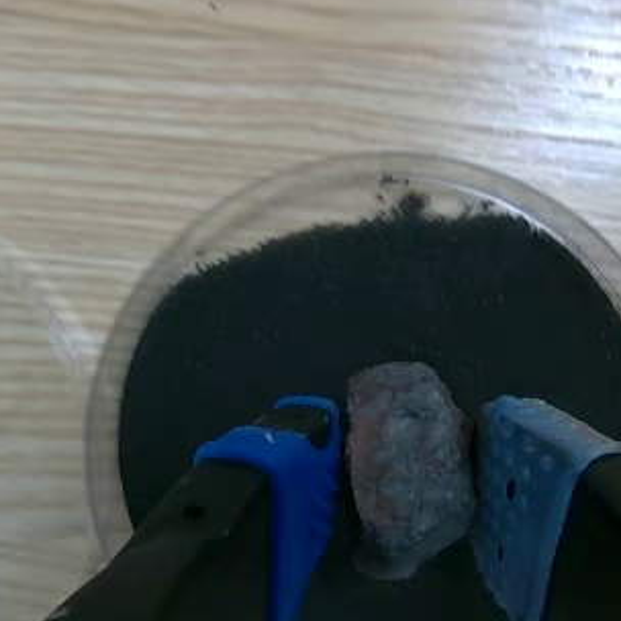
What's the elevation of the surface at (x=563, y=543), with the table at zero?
Its height is 2.2 centimetres.

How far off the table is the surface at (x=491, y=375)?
Its height is 0.0 centimetres.

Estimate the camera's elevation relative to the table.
It's 13.8 centimetres up.

